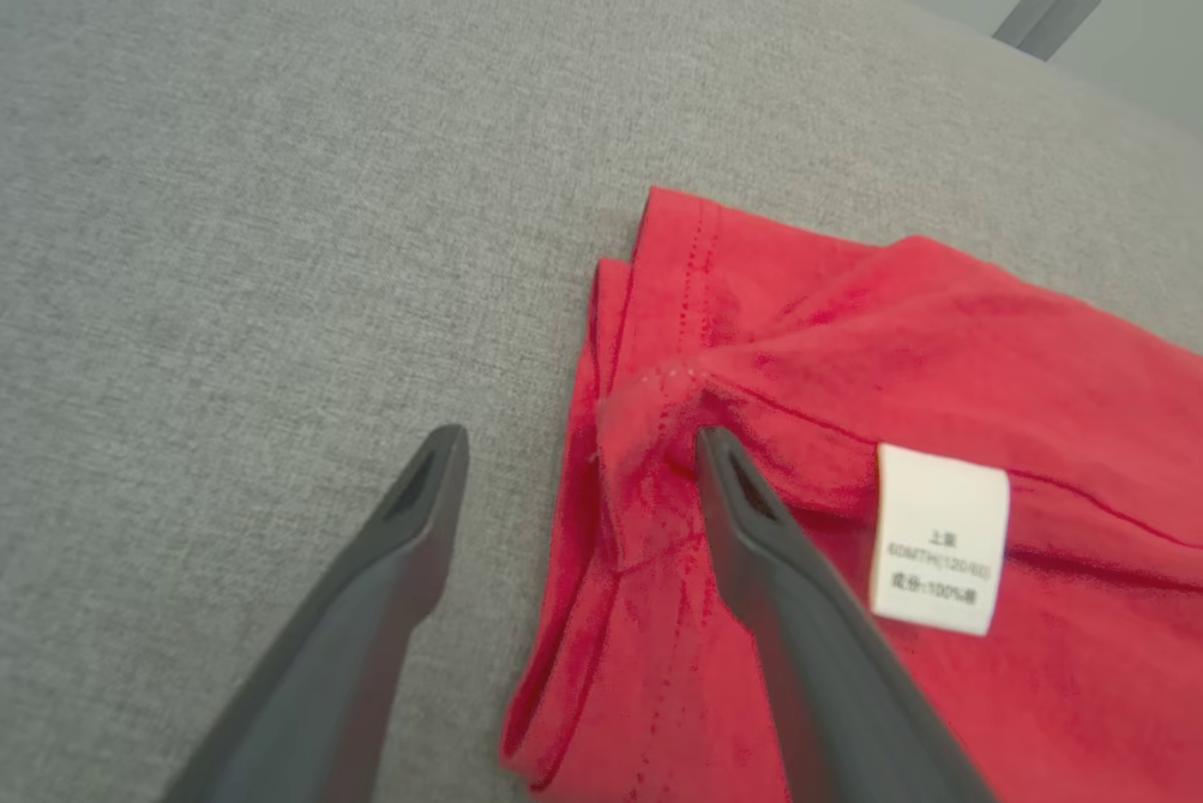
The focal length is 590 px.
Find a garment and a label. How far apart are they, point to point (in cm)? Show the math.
Garment: at (1136, 697), depth ≈ 11.9 cm
Label: at (944, 496), depth ≈ 10.7 cm
Difference across the image ≈ 7.0 cm
Depth difference = 11.9 - 10.7 = 1.2 cm
Distance = √(difference across the image² + depth difference²) = √(7.0² + 1.2²) = 7.1 cm
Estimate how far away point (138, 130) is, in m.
0.14
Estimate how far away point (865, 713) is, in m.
0.06
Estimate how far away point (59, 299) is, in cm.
11.8
